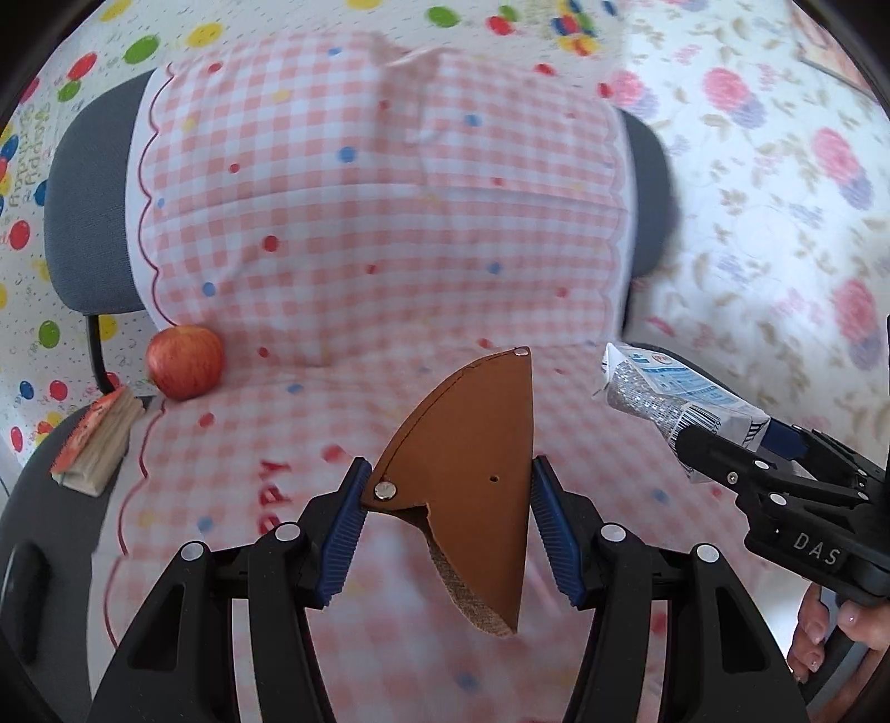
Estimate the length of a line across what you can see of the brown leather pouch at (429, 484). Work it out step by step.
Physical size ≈ 5.3 cm
Edges: (368, 480), (530, 493)
Apparent size = sqrt((530 - 368)^2 + (493 - 480)^2) = 163 px
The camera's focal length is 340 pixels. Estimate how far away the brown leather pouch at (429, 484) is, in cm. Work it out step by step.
Distance = focal length * physical size / apparent size = 340 * 5.3 / 163 = 11.1 cm
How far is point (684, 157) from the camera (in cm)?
45.5
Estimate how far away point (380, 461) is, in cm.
11.3
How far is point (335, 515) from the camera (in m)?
0.084
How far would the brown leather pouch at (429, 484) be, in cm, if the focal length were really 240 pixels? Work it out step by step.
Distance = focal length * physical size / apparent size = 240 * 5.3 / 163 = 7.8 cm
